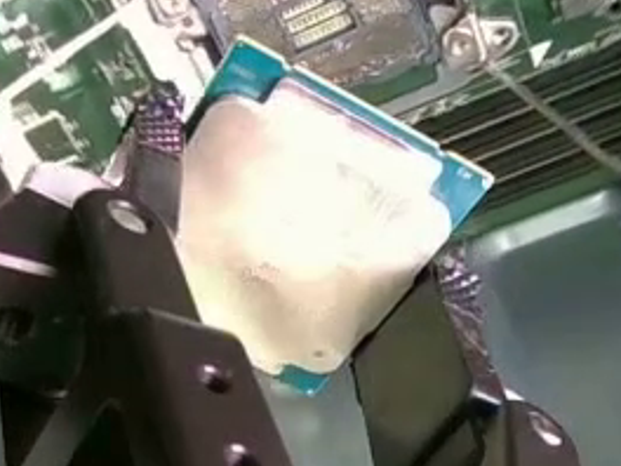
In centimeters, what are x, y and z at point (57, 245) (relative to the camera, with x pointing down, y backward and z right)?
(0.1, -10.6, -2.9)

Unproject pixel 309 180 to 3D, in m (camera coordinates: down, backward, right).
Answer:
(-0.008, -0.140, 0.000)

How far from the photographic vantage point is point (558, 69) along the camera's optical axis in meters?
0.289

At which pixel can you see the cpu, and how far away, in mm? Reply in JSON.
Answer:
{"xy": [328, 234], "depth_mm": 145}

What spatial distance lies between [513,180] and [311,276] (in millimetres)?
172

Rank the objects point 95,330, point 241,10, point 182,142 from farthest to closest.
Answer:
point 241,10, point 182,142, point 95,330

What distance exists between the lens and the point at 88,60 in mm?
279

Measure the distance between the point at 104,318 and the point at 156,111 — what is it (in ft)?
0.168

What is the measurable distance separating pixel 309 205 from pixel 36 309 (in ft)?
0.171

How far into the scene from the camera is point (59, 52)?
0.908ft

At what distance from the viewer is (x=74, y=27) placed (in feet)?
0.898

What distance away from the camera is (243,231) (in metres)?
0.144

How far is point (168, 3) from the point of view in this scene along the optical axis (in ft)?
0.868

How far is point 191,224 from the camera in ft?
0.468

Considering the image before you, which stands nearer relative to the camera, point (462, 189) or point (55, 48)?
point (462, 189)

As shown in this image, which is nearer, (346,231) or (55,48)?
(346,231)

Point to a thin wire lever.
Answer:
[570,132]

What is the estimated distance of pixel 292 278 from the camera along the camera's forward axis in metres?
0.149

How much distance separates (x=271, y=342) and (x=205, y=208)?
0.028 m
